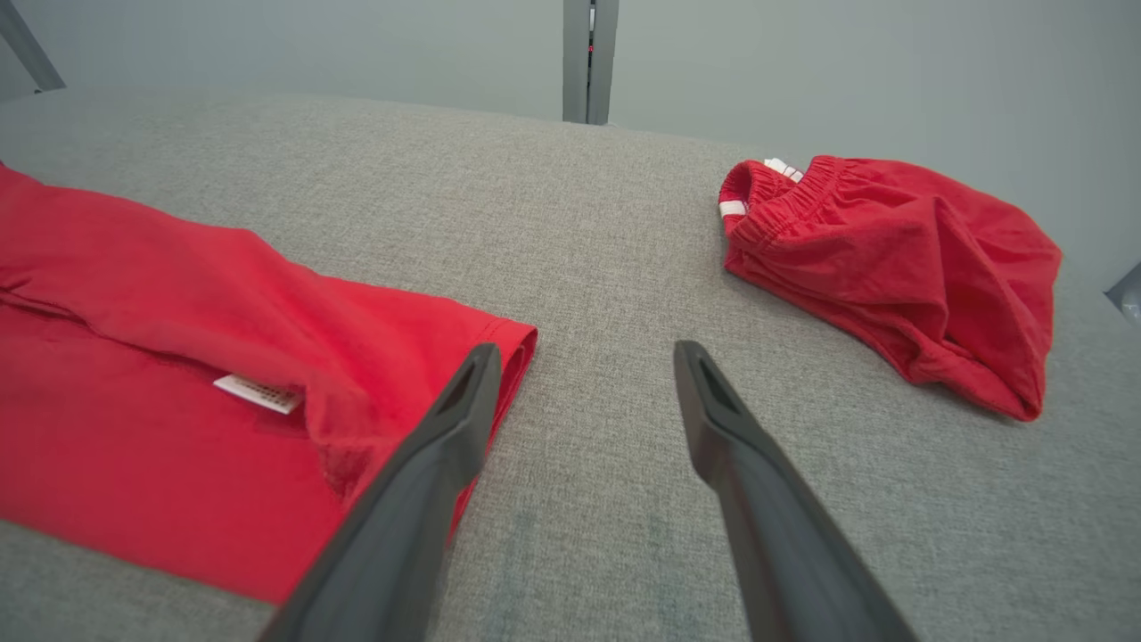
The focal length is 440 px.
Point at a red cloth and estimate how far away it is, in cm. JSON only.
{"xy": [192, 482], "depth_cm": 14.5}
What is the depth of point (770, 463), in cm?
7.3
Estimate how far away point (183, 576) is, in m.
0.133
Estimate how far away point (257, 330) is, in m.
0.168
